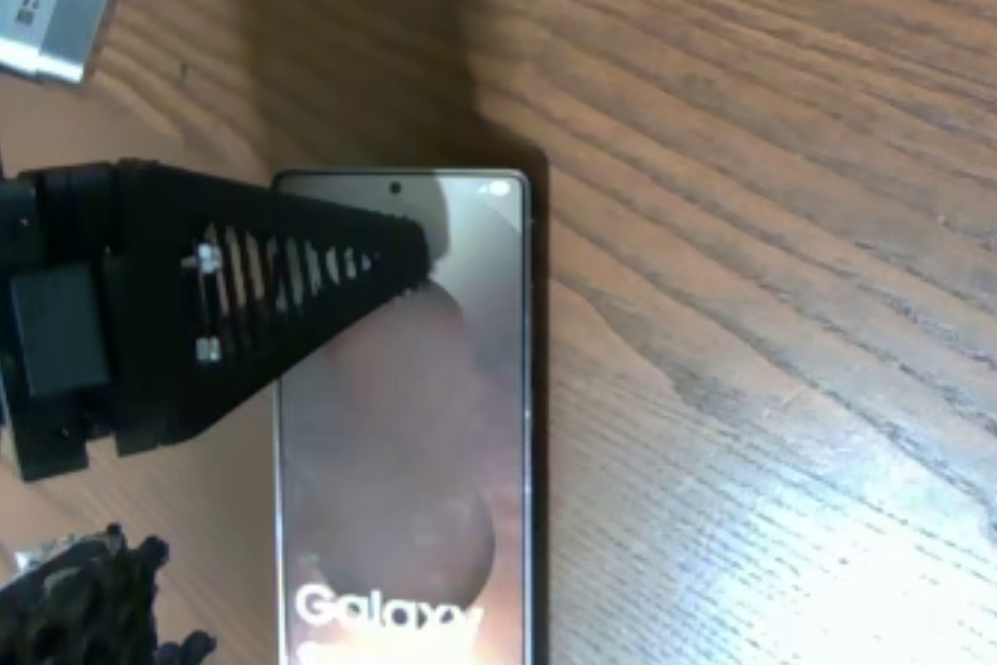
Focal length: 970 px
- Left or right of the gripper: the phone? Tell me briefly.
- Left, I think.
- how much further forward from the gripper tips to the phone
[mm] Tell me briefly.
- Something like 164 millimetres.
